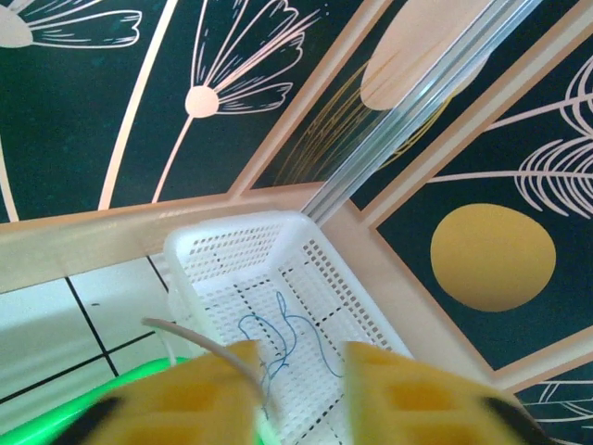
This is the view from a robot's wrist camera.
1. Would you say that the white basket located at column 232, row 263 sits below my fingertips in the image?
No.
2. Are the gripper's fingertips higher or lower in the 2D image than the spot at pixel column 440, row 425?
Higher.
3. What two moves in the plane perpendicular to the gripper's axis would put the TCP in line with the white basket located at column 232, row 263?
Left 9.2 centimeters; down 20.6 centimeters.
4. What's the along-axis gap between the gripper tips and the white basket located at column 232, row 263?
36.8 centimeters.
